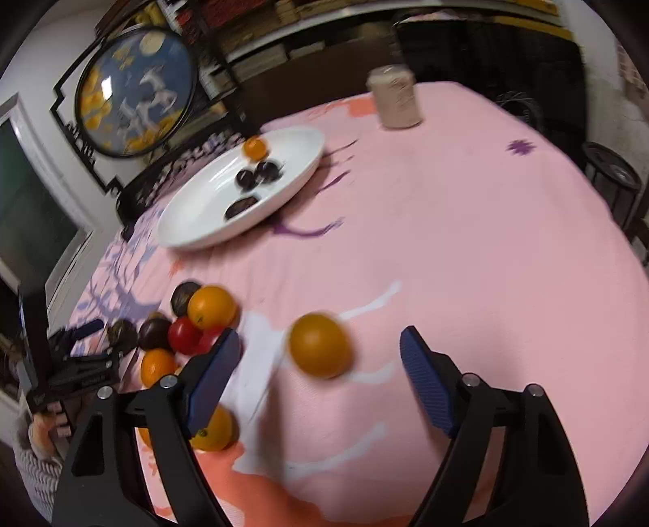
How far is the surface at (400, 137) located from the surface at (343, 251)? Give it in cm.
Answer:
19.7 cm.
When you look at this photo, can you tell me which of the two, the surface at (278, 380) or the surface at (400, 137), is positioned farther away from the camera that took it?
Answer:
The surface at (400, 137).
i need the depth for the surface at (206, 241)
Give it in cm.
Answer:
21.9 cm.
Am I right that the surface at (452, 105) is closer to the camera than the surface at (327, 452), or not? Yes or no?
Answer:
No.
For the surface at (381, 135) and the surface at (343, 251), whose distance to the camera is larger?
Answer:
The surface at (381, 135).
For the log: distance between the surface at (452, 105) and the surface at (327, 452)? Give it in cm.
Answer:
45.9 cm.
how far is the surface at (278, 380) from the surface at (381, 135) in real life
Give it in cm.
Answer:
31.3 cm.
